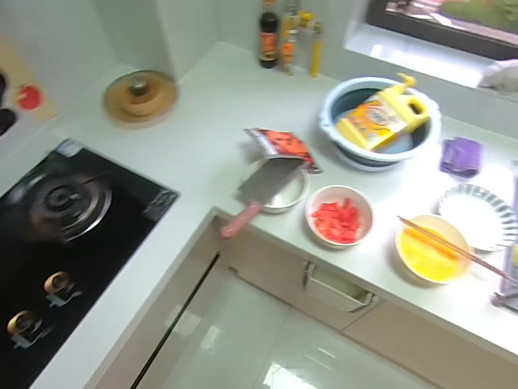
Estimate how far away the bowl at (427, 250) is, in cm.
69.3
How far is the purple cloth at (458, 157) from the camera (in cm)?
86.8
